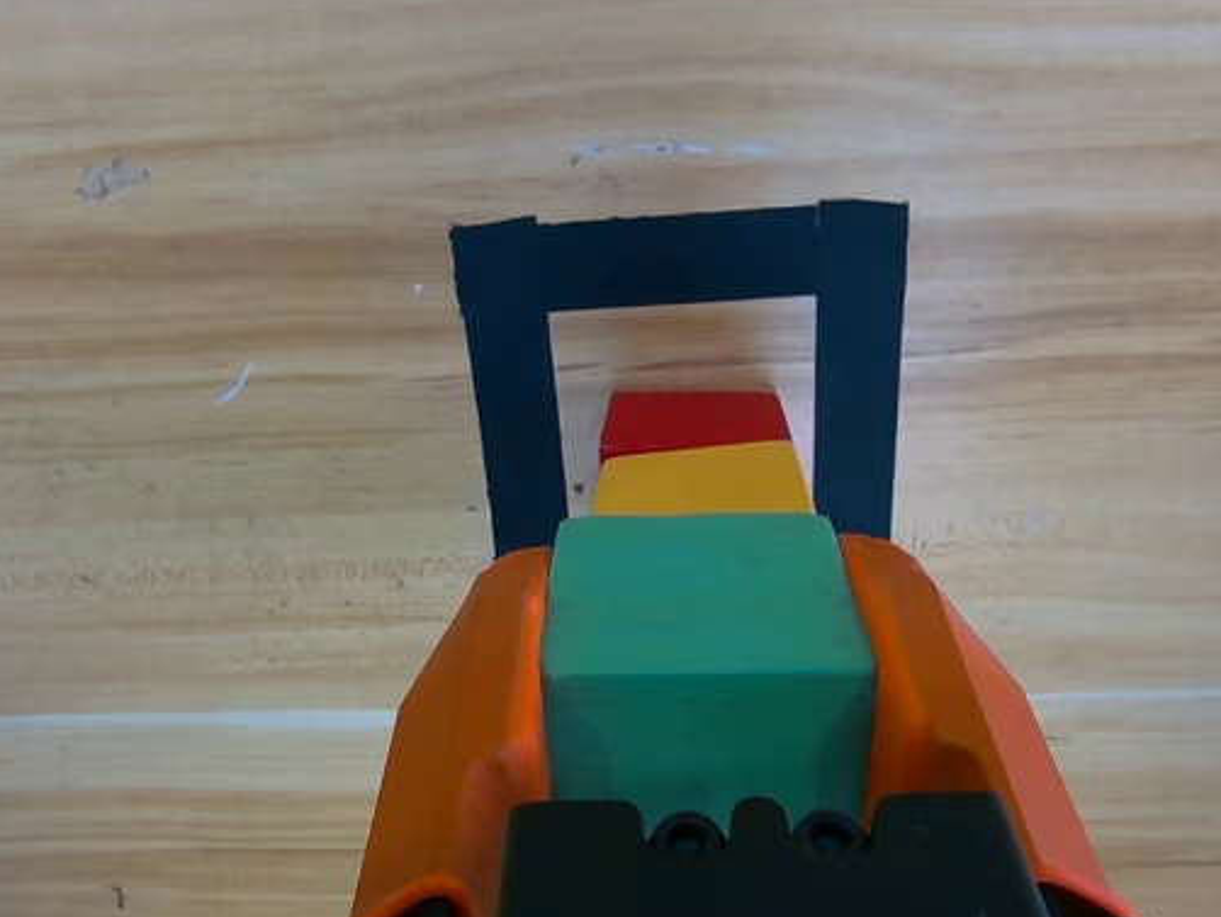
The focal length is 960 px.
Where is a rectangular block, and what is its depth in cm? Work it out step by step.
Location: (704, 657)
Opposite edges: (543, 673), (874, 668)
Span in the image = √((874 - 543)² + (673 - 668)²) = 331 px
Physical span ≈ 3.9 cm
Distance from the camera = focal length · physical span / span in the image = 960 · 3.9 / 331 = 11.3 cm
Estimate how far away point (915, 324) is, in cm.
22.1
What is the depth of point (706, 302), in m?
0.221
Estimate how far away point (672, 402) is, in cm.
22.4
